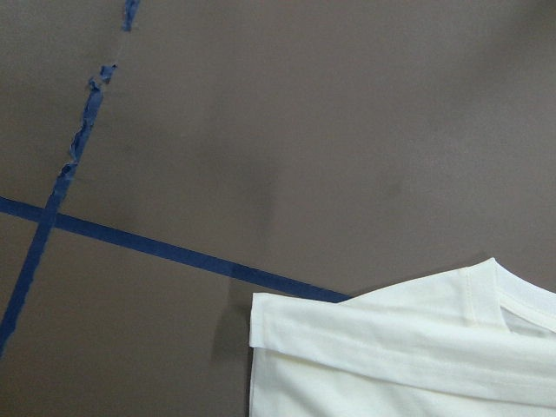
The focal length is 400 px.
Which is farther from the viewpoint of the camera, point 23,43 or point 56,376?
point 23,43

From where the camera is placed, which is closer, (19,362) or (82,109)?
(19,362)

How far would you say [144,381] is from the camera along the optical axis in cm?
25.8

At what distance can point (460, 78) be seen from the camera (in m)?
0.312

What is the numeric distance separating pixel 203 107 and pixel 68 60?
10.0cm

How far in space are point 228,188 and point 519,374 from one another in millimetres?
239

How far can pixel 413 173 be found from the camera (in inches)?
11.68

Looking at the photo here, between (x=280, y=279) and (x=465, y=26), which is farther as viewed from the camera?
(x=465, y=26)

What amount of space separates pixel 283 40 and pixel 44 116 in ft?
0.584

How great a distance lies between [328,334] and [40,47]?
11.16 inches

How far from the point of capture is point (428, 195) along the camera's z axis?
0.295m

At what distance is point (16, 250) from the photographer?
262 millimetres

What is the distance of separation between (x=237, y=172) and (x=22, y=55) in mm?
172

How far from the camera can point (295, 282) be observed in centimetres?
27.7

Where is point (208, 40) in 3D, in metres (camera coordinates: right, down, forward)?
(-0.051, -0.125, 0.297)

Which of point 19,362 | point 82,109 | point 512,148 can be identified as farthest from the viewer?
point 512,148

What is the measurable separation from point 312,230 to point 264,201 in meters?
0.039

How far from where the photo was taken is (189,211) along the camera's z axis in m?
0.277

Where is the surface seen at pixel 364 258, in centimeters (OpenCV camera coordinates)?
(6.0, 3.3, 28.4)

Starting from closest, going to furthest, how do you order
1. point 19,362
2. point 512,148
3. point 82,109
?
point 19,362 → point 82,109 → point 512,148

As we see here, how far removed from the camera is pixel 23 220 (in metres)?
0.266

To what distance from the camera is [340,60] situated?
30.5cm

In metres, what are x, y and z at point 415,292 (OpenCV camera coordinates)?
(0.096, 0.057, 0.282)
